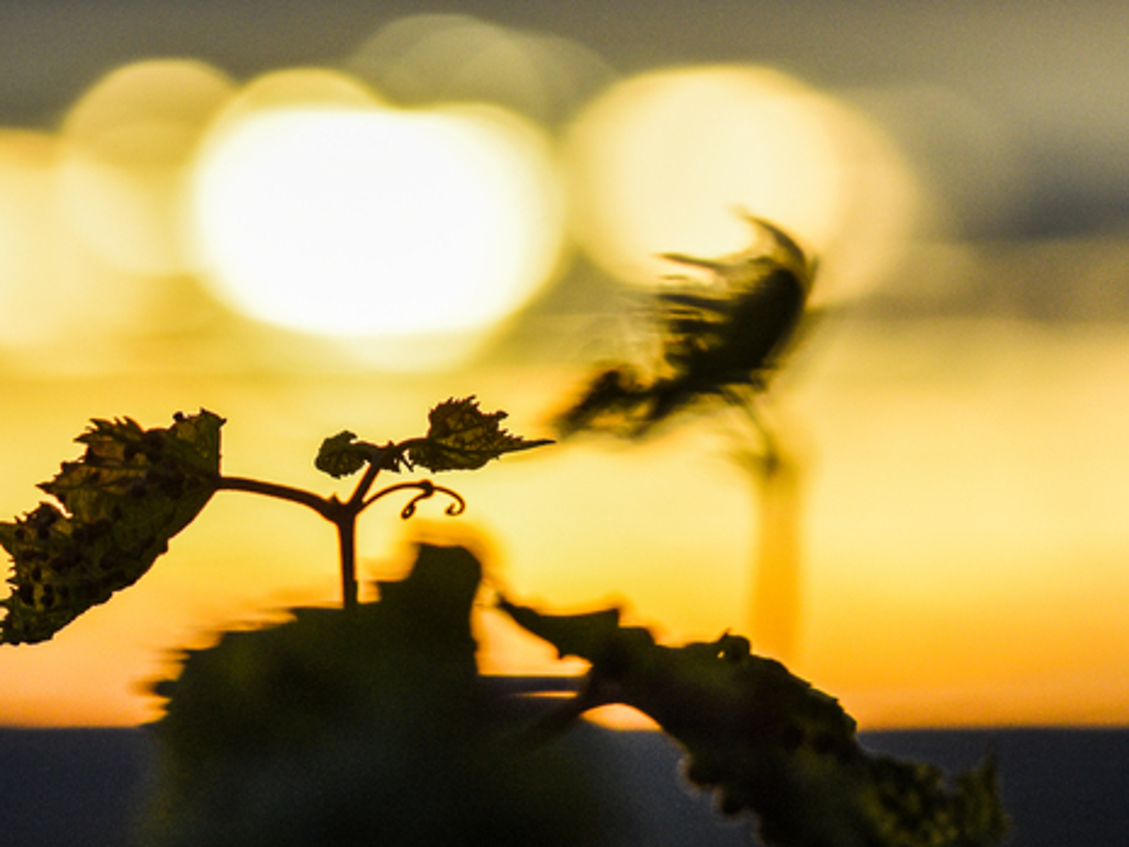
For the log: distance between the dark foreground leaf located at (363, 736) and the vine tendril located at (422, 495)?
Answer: approx. 8.7 cm
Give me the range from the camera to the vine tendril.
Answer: approx. 53.8 cm
